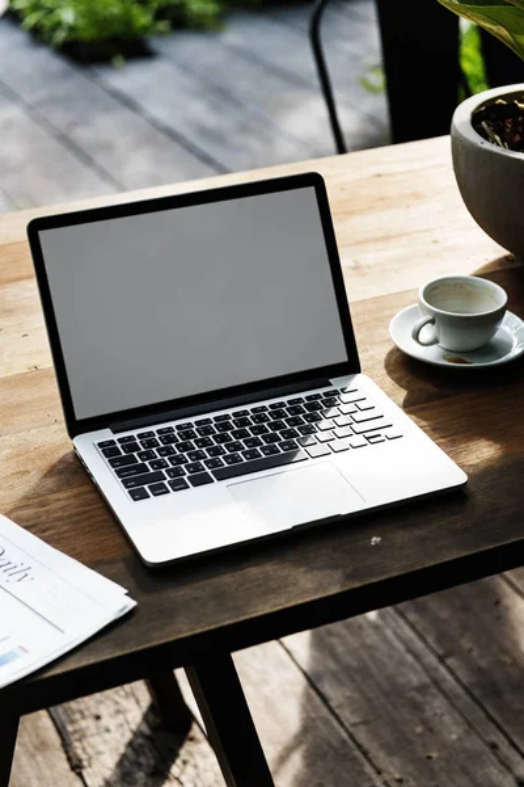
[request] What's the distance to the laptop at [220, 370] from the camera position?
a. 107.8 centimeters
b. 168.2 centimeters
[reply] b
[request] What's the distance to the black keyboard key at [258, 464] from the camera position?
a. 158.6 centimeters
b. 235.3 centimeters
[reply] a
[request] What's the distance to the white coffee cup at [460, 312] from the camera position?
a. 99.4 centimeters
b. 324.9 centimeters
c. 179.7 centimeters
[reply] c
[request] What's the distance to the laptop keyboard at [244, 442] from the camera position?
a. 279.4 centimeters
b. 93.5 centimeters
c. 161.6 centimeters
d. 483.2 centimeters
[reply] c
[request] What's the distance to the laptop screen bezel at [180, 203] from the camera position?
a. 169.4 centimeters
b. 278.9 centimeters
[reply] a
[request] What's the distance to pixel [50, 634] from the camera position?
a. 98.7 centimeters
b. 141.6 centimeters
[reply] b
